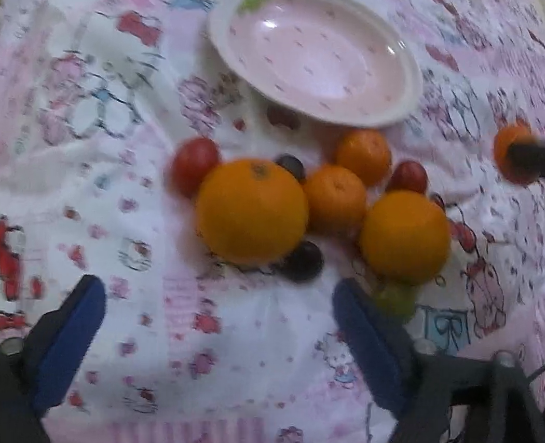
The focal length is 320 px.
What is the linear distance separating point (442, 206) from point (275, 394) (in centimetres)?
18.9

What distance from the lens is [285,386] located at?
0.527 feet

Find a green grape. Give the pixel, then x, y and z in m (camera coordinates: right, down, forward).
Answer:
[398,300], at (0.077, 0.048, 0.180)

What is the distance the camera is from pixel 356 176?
20.7 cm

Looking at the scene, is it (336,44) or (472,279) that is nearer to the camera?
(472,279)

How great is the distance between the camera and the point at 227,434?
0.144 meters

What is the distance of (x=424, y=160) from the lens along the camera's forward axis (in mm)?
249

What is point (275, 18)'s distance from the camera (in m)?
0.274

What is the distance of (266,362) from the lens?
0.537 ft

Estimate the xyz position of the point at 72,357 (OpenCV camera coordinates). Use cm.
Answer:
(-5.6, 4.2, 7.4)

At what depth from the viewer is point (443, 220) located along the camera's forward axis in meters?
0.183

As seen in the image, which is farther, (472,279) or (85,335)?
(472,279)

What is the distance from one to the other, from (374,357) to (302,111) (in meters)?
0.167

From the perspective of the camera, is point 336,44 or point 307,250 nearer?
point 307,250

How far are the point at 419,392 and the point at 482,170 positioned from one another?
0.281 meters

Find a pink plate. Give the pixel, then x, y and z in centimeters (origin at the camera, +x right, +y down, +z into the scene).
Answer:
(403, 110), at (11.1, -8.7, 23.7)

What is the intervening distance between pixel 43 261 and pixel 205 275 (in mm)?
96

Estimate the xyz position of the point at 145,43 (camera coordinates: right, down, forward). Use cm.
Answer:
(-9.7, -14.2, 21.2)

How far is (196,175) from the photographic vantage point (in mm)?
183
